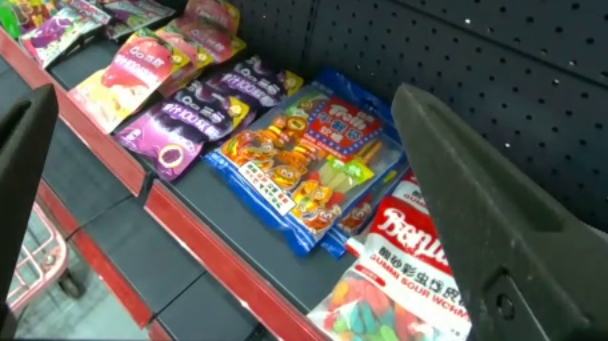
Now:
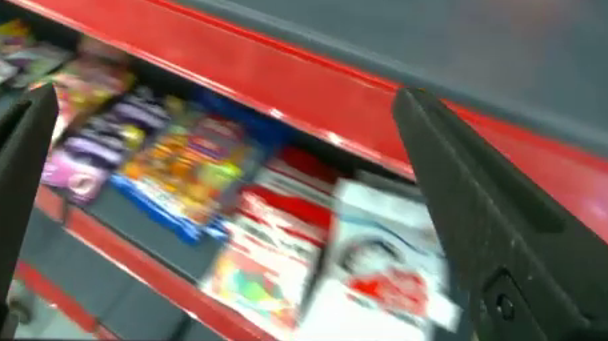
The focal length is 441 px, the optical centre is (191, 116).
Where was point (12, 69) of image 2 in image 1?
[108, 18]
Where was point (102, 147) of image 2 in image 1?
[198, 117]
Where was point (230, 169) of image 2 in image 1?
[358, 170]
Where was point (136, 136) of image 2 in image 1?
[241, 112]
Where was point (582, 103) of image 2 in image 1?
out of view
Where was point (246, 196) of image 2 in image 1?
[384, 211]
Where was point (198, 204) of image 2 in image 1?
[312, 206]
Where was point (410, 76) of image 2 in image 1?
out of view
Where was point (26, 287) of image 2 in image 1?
[82, 260]
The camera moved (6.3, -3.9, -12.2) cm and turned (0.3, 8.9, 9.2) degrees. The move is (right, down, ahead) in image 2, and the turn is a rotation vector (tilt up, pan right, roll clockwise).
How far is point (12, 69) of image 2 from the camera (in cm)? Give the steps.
Match in image 1: (108, 18)
Lens distortion: small
Without the rotation = (108, 18) rotated by (-0.3, -8.9, -9.2) degrees = (19, 37)
Disparity in y = 37 − 69 = -32 px
Pixels from centre = 37 − 116 = -79 px
Depth = (focal length × move down − pixels from centre × move ahead) ÷ disparity = (441 × (-3.9) − (-79) × (-12.2)) ÷ (-32) = (-1719.9 − 963.8) ÷ (-32) = -2683.7 ÷ (-32) = 83.9 cm
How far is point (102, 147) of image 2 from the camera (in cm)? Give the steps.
Match in image 1: (198, 117)
Lens distortion: small
Without the rotation = (198, 117) rotated by (-0.3, -8.9, -9.2) degrees = (130, 124)
Disparity in x = 130 − 102 = 28 px
Pixels from centre = 130 − 191 = -61 px
Depth = (focal length × move right − pixels from centre × move ahead) ÷ disparity = (441 × 6.3 − (-61) × (-12.2)) ÷ 28 = (2778.3 − 744.2) ÷ 28 = 2034.1 ÷ 28 = 72.6 cm
